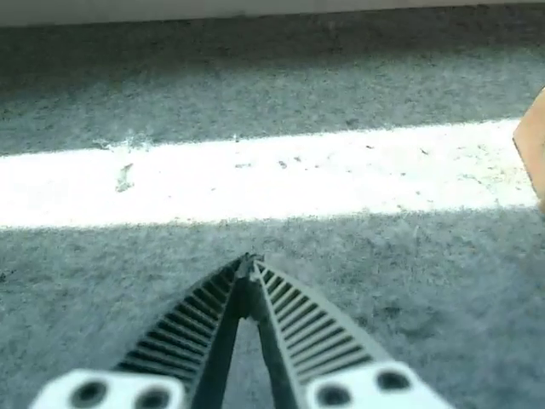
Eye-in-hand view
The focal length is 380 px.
Which has the larger distance to the camera, the spot at column 106, row 282 or the spot at column 323, row 308?
=> the spot at column 106, row 282
Is the spot at column 216, row 365 nearer the camera than the spot at column 125, row 296, or is it the reverse?
=> the spot at column 216, row 365
Which is at a greater distance from the camera, the spot at column 506, row 54 or the spot at column 290, row 265?
=> the spot at column 506, row 54
Camera-to-spot at column 381, row 387 range? A rough figure will do.
=> 8 cm
Find the real distance, not the image one, between the spot at column 290, row 265 and the spot at column 216, row 365. A rough figure will do.
=> 15 cm
